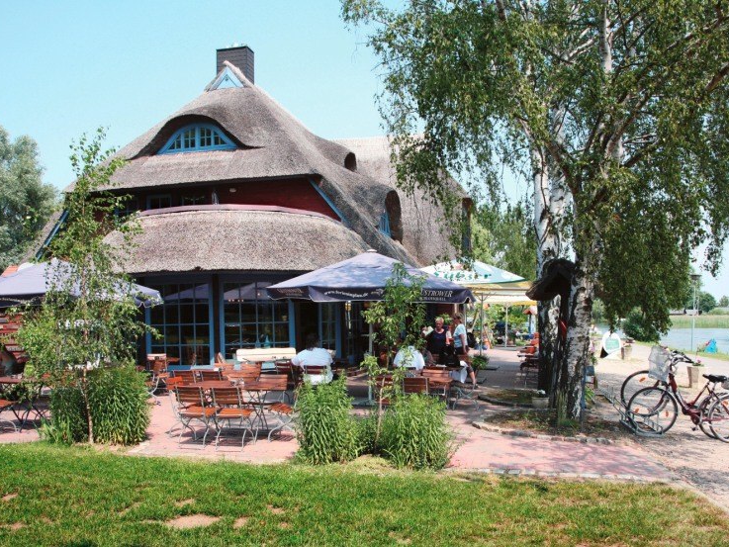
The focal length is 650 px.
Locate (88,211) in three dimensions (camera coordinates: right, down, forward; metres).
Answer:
(-3.69, -0.83, 8.80)

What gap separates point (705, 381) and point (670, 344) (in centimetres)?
3173

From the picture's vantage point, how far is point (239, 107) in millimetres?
20238

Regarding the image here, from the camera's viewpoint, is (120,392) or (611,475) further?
(120,392)

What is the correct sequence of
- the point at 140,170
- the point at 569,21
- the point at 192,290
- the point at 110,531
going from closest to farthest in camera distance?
the point at 110,531, the point at 569,21, the point at 192,290, the point at 140,170

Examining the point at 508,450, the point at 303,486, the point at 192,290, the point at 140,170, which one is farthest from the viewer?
the point at 140,170

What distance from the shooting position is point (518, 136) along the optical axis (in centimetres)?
1003

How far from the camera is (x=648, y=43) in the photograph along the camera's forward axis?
374 inches

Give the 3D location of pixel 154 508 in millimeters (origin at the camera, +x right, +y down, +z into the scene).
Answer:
(-1864, 2095, 5835)

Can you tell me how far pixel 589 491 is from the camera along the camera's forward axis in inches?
254

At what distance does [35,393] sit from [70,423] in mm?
1763

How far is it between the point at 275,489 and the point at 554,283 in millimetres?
6947

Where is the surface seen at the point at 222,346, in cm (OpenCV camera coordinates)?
(-339, 174, 1559)

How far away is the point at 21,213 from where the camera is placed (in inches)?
1524

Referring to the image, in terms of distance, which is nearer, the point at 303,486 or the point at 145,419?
the point at 303,486

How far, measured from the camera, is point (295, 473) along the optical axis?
6992 mm

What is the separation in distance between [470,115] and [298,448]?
5099 mm

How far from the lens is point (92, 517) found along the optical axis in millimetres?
5683

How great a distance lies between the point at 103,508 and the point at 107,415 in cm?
291

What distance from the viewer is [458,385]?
1200 cm

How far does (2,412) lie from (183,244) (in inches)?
214

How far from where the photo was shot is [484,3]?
10.4 meters
